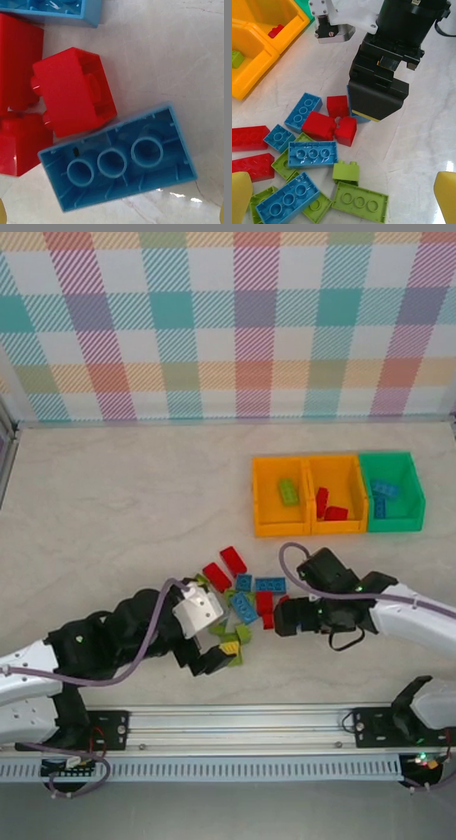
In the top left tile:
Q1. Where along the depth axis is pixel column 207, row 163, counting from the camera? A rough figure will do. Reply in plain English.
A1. Along the camera's viewing axis, pixel column 207, row 163 is 109 millimeters out.

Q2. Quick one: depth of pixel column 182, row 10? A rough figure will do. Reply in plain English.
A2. Pixel column 182, row 10 sits 102 millimeters from the camera.

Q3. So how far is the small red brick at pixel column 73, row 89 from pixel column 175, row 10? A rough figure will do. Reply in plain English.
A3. A string stretched from the small red brick at pixel column 73, row 89 to pixel column 175, row 10 would measure 58 millimeters.

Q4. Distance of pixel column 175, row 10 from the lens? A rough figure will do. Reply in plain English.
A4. The range from the camera to pixel column 175, row 10 is 103 millimeters.

